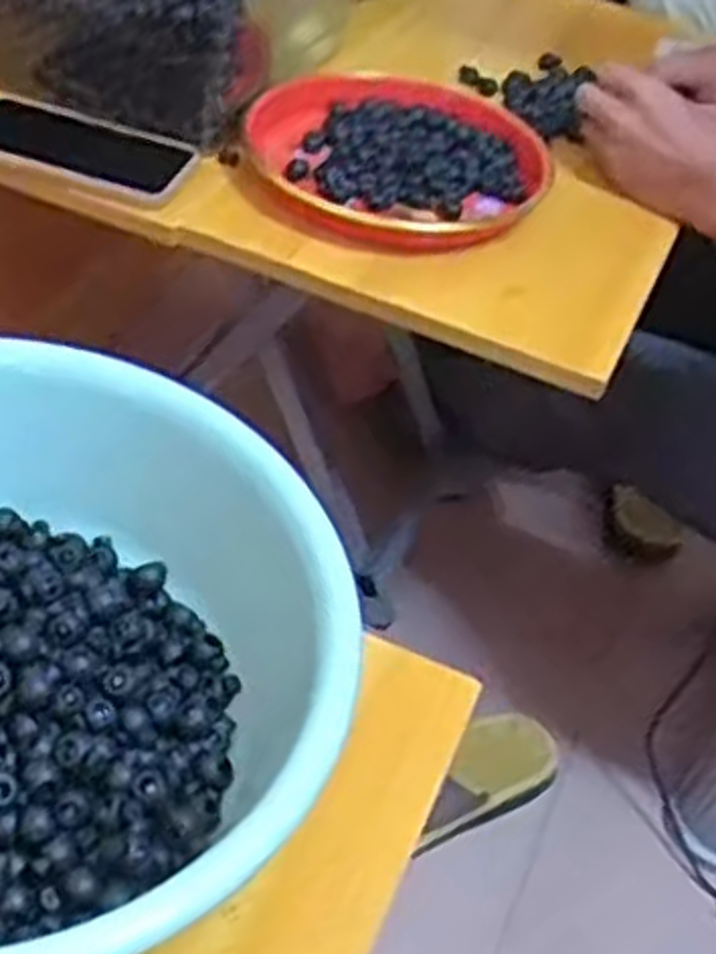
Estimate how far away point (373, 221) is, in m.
0.866
